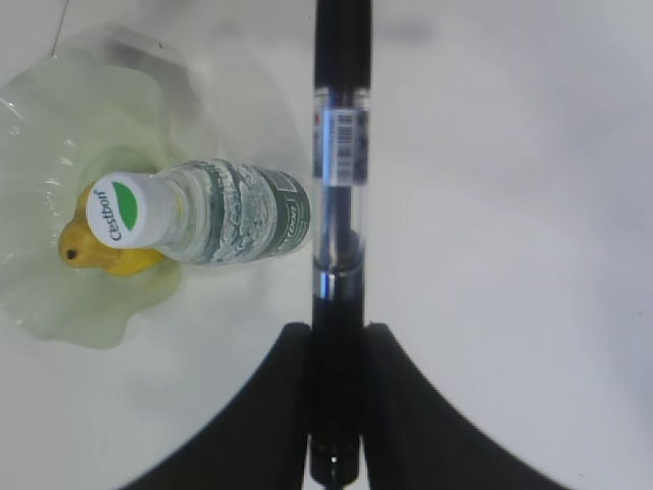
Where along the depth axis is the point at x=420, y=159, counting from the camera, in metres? about 0.340 metres
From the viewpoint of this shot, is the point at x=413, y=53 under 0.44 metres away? yes
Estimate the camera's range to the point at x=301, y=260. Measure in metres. about 0.375 metres
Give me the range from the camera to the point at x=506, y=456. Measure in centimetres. about 6.8 centimetres
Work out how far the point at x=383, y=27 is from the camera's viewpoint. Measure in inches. about 13.7 inches
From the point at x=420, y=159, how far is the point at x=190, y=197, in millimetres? about 167 millimetres
